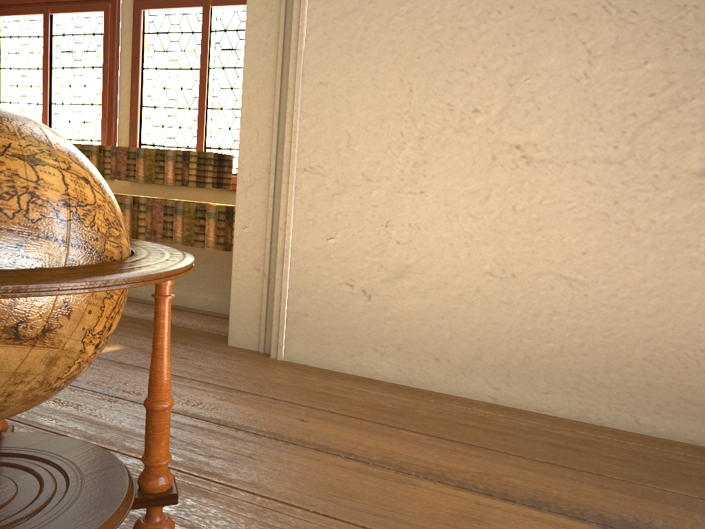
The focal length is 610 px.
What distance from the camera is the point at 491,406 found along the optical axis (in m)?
3.71

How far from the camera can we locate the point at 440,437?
10.4 ft

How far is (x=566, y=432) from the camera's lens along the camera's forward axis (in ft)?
11.1

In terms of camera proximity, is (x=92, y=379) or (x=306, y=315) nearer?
(x=92, y=379)

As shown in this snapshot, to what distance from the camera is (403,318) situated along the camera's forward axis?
3.95 m

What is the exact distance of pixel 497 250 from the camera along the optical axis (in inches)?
145

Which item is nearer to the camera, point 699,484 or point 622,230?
point 699,484

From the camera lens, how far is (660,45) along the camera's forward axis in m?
3.24

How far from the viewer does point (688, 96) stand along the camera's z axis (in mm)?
3213

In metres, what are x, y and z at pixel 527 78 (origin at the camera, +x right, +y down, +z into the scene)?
(1.01, -1.14, 3.51)

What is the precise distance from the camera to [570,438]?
3.30 metres

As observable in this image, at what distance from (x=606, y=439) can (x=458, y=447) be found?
90cm

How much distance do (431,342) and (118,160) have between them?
314 centimetres

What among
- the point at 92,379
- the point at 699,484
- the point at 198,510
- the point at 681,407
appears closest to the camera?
the point at 198,510

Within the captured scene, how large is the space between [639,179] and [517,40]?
3.44 ft

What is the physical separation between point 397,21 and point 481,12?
0.52 m

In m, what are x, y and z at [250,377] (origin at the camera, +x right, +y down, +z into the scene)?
(-0.65, 0.64, 3.89)

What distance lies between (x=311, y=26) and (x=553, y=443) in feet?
9.70

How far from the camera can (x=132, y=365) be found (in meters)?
3.94

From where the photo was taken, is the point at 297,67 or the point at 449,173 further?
the point at 297,67

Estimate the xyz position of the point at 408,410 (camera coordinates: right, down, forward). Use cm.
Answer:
(32, 77, 353)

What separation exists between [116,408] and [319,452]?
3.72 ft

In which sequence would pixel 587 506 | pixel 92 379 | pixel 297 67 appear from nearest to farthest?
pixel 587 506, pixel 92 379, pixel 297 67
